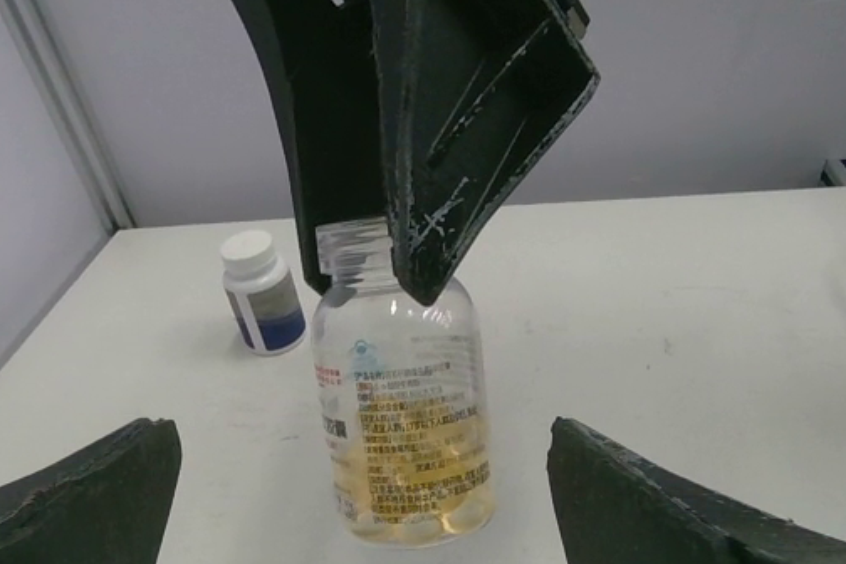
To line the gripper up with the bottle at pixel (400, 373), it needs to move 1.1 centimetres right.
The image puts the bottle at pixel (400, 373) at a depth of 17.9 centimetres.
